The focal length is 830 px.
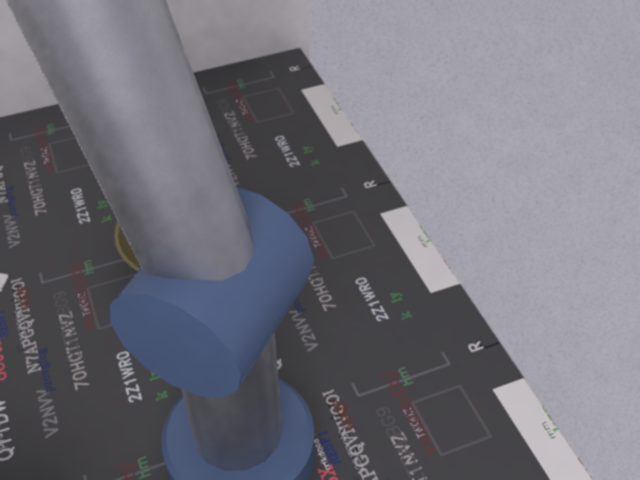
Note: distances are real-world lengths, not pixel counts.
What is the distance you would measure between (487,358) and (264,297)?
285 millimetres

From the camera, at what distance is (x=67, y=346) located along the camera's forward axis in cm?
68.5

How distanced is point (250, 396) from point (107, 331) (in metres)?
0.230

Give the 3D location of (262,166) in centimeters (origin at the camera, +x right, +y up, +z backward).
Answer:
(-5.8, 7.4, -83.7)

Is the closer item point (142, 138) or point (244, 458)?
point (142, 138)

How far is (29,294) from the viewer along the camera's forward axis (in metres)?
0.724

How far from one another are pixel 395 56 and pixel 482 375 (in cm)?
207.6

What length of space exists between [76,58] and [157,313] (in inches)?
5.63

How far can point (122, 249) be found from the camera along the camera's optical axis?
0.714 metres

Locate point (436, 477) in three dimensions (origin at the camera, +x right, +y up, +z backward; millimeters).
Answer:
(84, -172, -601)

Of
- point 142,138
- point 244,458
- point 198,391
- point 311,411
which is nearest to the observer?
point 142,138

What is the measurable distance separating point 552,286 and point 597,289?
0.341 ft

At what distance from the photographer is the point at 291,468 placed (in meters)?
0.569

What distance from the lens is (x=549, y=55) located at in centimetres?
261.2

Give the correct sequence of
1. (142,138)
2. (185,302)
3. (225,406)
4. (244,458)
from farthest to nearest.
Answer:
(244,458) → (225,406) → (185,302) → (142,138)

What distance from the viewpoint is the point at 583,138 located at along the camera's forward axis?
2.331 metres

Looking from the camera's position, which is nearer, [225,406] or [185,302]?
[185,302]

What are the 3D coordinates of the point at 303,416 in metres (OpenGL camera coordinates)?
(-0.012, -0.127, -0.597)

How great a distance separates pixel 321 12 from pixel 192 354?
249.7 centimetres

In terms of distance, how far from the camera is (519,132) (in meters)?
2.352

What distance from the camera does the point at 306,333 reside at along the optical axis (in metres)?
0.692

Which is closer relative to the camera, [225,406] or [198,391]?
[198,391]

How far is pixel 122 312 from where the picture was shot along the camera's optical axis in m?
0.449
